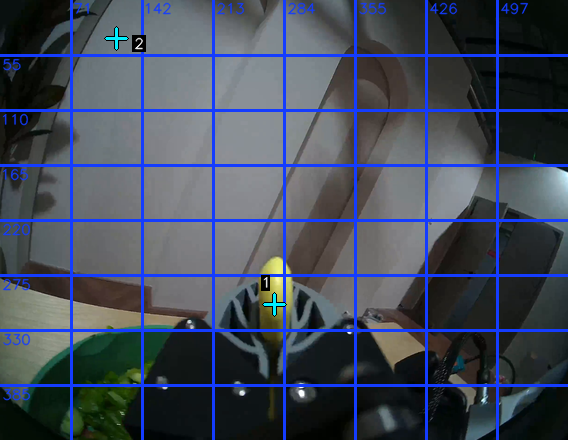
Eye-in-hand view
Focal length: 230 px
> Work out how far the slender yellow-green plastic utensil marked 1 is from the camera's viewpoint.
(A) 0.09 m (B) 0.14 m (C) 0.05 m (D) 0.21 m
A
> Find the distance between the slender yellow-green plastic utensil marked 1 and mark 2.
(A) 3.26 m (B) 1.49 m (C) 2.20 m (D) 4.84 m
B
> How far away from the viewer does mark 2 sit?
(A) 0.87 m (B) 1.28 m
A
